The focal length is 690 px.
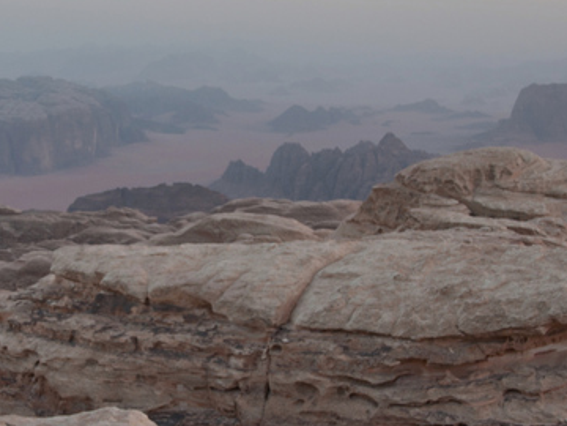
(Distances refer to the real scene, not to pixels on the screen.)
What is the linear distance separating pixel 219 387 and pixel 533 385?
6.76 metres

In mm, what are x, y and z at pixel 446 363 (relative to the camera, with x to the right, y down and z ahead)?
(3399, 3180, 15806)

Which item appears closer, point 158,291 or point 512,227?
point 158,291

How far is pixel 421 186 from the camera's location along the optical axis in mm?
30586

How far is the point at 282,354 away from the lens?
54.3ft

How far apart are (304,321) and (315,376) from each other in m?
1.27

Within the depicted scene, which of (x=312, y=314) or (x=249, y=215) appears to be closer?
(x=312, y=314)

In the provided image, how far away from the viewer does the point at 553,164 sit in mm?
34041

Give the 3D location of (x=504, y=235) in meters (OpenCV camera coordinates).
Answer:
(7.16, 0.70, 24.23)

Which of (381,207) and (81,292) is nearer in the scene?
(81,292)

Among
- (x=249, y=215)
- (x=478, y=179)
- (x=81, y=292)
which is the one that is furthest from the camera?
(x=249, y=215)

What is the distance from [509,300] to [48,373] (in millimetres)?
11569

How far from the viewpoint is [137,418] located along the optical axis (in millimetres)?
12607

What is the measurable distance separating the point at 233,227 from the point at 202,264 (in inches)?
861

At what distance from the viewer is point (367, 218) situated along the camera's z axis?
31.2 metres

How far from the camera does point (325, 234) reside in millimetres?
38394

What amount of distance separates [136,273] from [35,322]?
3.36 meters

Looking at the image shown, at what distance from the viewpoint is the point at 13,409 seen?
61.1ft

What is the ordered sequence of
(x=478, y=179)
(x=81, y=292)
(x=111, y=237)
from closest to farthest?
(x=81, y=292) < (x=478, y=179) < (x=111, y=237)

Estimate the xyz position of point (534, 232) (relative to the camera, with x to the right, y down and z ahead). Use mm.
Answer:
(8716, 628, 26114)

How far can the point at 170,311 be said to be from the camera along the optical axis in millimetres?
17940

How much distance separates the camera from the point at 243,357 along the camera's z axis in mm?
16642

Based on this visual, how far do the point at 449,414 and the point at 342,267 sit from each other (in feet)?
14.0
